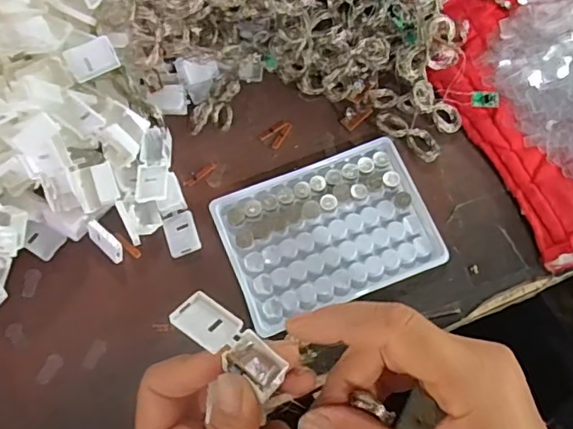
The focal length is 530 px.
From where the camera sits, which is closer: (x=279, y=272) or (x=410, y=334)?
(x=410, y=334)

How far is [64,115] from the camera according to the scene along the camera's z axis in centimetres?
32.7

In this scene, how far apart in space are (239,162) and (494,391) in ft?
0.75

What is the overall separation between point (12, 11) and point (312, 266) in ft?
0.73

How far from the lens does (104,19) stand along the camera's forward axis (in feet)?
1.08

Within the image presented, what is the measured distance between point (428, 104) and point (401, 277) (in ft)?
0.40

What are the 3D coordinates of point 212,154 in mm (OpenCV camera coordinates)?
(-50, -41, 366)

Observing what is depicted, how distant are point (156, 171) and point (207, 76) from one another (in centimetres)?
7.7

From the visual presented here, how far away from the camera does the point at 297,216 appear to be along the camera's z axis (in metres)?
0.35

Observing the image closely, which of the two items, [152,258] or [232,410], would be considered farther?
[152,258]

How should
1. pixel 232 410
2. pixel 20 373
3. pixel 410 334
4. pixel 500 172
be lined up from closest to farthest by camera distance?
pixel 410 334
pixel 232 410
pixel 20 373
pixel 500 172

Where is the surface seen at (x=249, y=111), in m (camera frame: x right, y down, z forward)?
(-0.026, -0.073, 0.375)

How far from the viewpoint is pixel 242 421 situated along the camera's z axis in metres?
0.22

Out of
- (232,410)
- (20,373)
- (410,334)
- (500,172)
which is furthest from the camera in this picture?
(500,172)

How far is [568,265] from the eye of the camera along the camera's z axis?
0.33 metres

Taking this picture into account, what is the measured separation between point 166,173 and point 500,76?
0.24 meters

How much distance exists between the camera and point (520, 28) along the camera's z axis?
38.5 centimetres

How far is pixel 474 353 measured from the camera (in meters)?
0.20

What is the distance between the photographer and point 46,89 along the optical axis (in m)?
0.30

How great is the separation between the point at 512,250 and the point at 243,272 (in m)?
0.18

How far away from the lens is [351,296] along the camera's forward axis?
1.089 ft

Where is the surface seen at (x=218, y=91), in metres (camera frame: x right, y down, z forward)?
(-0.046, -0.084, 0.364)

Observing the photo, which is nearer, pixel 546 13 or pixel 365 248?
pixel 365 248
